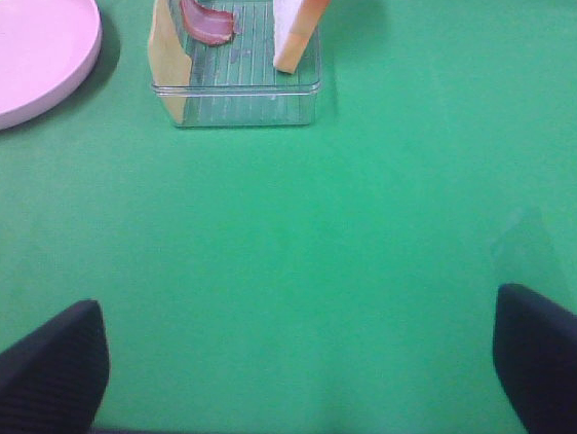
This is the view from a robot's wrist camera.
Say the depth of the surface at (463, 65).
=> 46.7 cm
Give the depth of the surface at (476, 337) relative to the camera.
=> 33.5 cm
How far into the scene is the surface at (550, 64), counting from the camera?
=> 46.4 cm
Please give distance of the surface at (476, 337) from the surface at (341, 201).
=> 13.3 cm
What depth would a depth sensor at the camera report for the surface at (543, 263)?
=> 36.0 cm
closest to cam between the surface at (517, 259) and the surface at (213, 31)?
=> the surface at (517, 259)
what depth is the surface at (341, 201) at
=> 39.2 cm
